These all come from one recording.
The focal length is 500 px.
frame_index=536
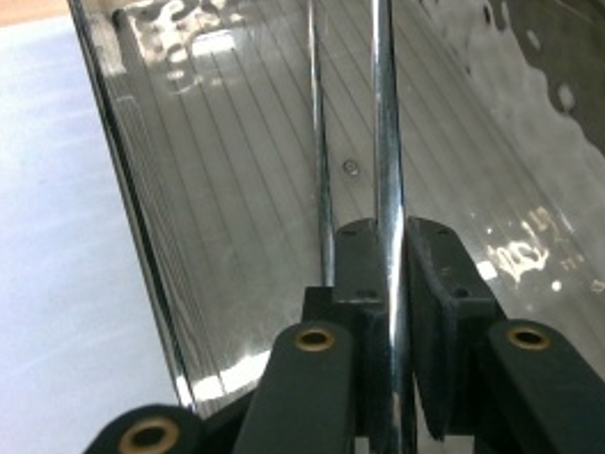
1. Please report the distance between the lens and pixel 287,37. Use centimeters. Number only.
24.5
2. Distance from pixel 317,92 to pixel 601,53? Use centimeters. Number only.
11.8
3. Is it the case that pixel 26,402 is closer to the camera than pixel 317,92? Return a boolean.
true
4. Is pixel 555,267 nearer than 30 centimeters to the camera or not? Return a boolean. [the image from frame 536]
true
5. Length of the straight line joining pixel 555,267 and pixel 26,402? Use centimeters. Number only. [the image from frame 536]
19.4
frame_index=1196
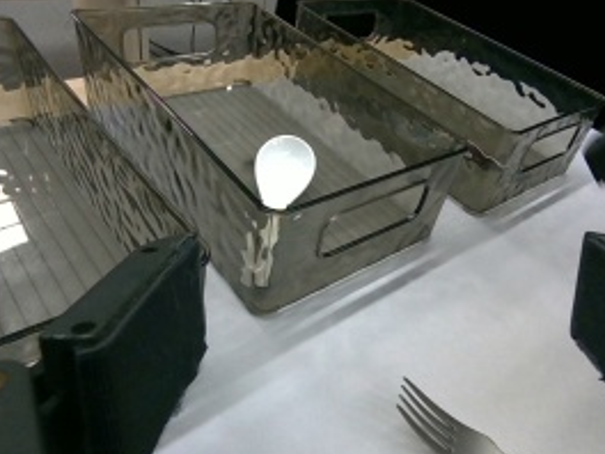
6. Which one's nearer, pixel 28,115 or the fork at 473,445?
fork at 473,445
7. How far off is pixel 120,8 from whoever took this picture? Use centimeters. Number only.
39.2
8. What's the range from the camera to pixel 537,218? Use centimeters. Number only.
38.7
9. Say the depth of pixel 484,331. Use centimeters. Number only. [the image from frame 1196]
29.0
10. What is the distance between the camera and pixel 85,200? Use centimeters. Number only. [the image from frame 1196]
32.6
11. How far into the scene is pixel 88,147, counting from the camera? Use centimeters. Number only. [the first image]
21.6
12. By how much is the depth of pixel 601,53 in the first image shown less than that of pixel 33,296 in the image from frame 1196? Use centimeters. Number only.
11.3
